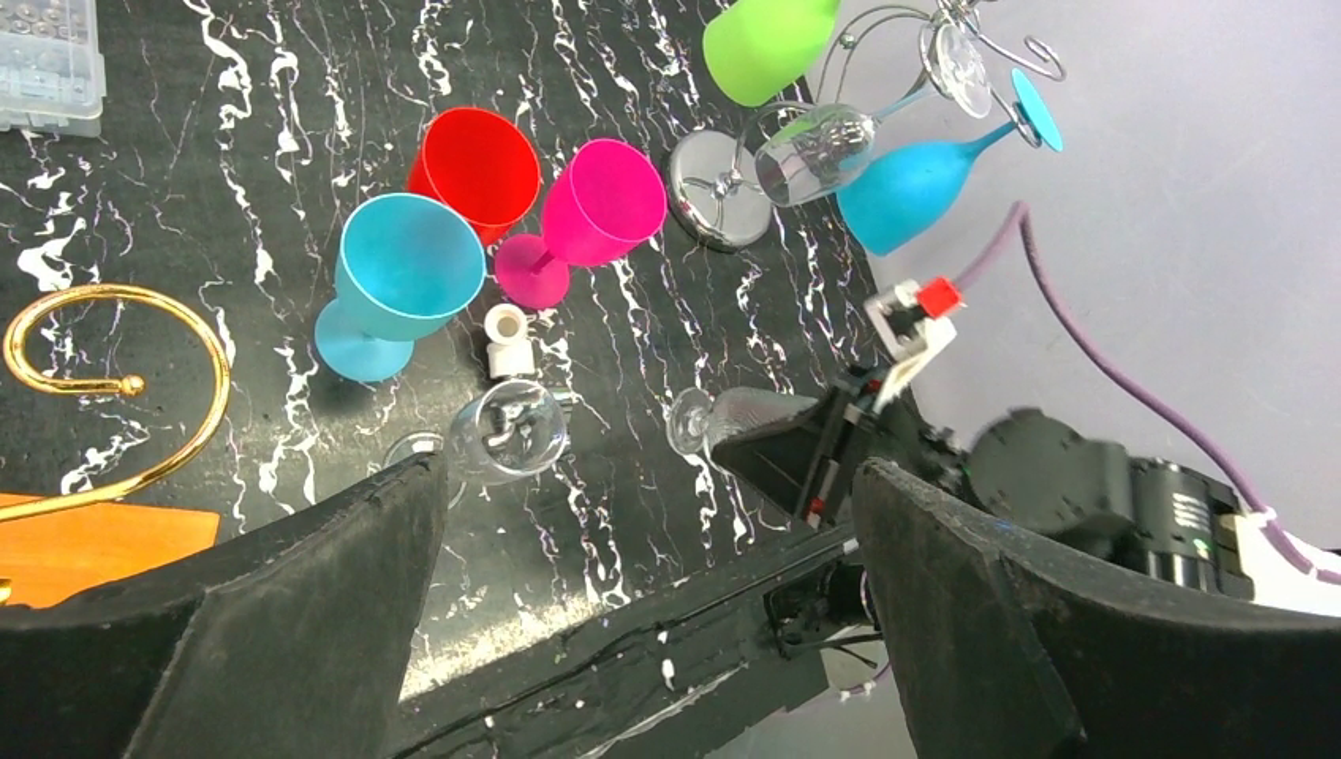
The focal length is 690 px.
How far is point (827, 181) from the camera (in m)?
0.56
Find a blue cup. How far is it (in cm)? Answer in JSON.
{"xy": [411, 252], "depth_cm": 46.0}
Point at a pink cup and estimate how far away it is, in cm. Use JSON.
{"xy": [603, 188], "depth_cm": 55.4}
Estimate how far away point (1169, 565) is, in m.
0.33
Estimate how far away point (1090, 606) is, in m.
0.07
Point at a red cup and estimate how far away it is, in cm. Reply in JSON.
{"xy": [476, 162], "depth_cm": 49.3}
